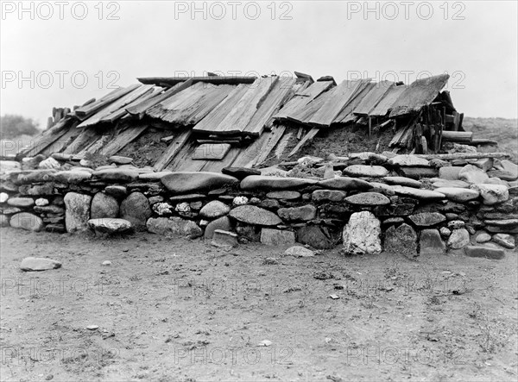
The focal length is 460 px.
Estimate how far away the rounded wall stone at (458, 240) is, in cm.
606.2
